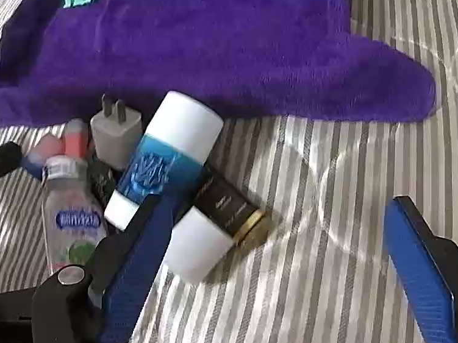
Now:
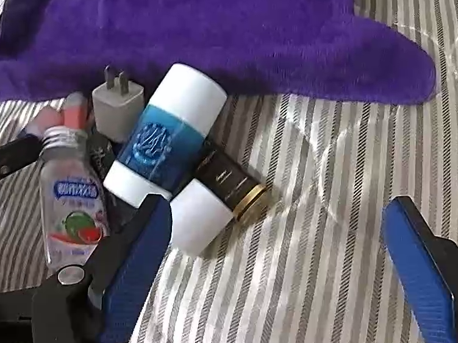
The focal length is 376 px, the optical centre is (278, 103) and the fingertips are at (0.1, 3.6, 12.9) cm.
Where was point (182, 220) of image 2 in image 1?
[182, 245]
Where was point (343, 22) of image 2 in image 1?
[338, 43]
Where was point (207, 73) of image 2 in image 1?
[202, 100]
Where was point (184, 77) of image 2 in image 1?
[179, 106]
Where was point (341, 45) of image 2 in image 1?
[336, 68]
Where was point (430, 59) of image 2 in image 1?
[430, 74]
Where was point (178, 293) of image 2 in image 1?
[182, 318]
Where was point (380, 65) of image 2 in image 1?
[378, 83]
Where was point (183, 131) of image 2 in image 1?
[180, 160]
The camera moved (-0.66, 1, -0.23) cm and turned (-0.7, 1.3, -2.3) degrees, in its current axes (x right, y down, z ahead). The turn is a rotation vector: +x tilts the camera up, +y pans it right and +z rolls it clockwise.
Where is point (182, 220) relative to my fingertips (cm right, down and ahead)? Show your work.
Same point in image 1: (182, 245)
Lens distortion: too large to triangulate
Depth by eye ≈ 16.7 cm
Right of the camera ≈ -4.6 cm
Down from the camera ≈ 5.5 cm
Offset = (right, down, depth) − fingertips = (-4.6, 5.5, 16.7) − (0.1, 3.6, 12.9) = (-4.7, 1.9, 3.8) cm
Between the fingers? no
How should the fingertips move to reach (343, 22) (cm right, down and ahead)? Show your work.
Same point in image 1: (338, 43)
Lens distortion: small
With the camera's turn undone = (338, 43) rotated by (0.7, -1.3, 2.3) degrees = (332, 41)
Disparity in y = 41 − 22 = 19 px
Pixels from centre = 41 − 103 = -62 px
Depth = (focal length × move down − pixels from centre × move ahead) / disparity = (376 × 1 − (-62) × (-0.23)) / 19 = (376 − 14.26) / 19 = 361.74 / 19 = 19.0 cm
Right of the camera = (x − centre x) × depth / focal length = (343 − 278) × 19.0 / 376 = 3.3 cm
Down from the camera = (y − centre y) × depth / focal length = (22 − 103) × 19.0 / 376 = -4.1 cm
Offset = (right, down, depth) − fingertips = (3.3, -4.1, 19.0) − (0.1, 3.6, 12.9) = (3.2, -7.7, 6.1) cm
Between the fingers? no
